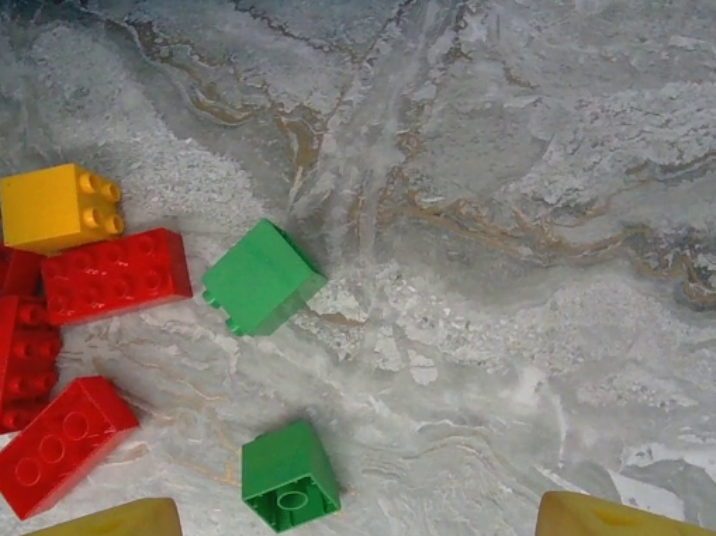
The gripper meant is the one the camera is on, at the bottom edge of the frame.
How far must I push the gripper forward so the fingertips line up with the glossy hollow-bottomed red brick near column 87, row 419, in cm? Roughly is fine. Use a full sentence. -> The fingertips would draw level with the glossy hollow-bottomed red brick near column 87, row 419 after a forward move of 13 cm.
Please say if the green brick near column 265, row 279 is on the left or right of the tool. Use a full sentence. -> From the hand's current position, the green brick near column 265, row 279 is to the left.
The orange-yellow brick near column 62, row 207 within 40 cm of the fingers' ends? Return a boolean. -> True
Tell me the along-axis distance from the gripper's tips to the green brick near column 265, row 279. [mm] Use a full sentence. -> The remaining forward travel before the fingers are even with the green brick near column 265, row 279 is 141 mm.
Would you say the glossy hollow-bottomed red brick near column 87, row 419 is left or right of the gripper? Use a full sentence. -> The glossy hollow-bottomed red brick near column 87, row 419 is positioned to the gripper's left.
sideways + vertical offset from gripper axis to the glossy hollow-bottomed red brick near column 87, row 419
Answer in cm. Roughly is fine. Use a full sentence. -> The alignment correction needed for the glossy hollow-bottomed red brick near column 87, row 419 in gripper coordinates is 12 cm left and 8 cm down.
